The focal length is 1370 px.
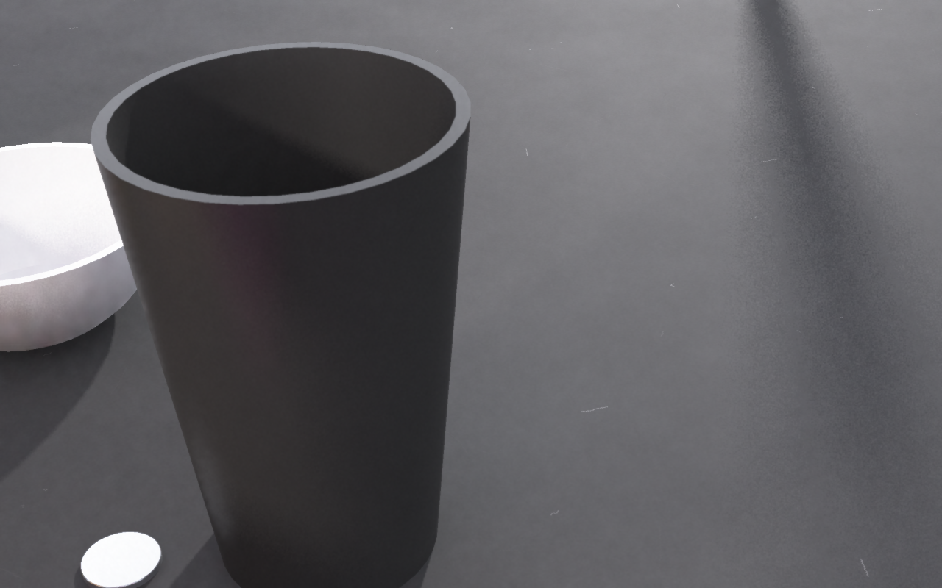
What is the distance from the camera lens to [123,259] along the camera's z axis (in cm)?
38.9

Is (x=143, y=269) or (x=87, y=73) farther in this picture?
(x=87, y=73)

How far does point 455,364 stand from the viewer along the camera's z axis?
1.303 ft

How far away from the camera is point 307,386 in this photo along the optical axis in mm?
273

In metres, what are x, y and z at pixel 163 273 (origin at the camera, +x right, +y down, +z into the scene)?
(-0.059, -0.004, 0.264)

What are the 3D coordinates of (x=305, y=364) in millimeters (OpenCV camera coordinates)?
(-33, 14, 269)

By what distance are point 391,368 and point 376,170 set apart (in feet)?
0.19

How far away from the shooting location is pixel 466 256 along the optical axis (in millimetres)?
448

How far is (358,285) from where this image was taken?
0.26 metres

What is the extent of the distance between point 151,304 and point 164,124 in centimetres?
4.5

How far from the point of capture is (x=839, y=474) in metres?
0.35

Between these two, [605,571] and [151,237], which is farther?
[605,571]

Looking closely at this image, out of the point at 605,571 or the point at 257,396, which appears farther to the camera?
the point at 605,571

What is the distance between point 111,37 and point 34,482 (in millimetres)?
315

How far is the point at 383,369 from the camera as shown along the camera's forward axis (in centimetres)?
27.8

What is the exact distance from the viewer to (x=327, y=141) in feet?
1.04

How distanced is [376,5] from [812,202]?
25.9 centimetres

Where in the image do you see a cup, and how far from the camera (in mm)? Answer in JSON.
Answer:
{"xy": [300, 294], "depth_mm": 259}
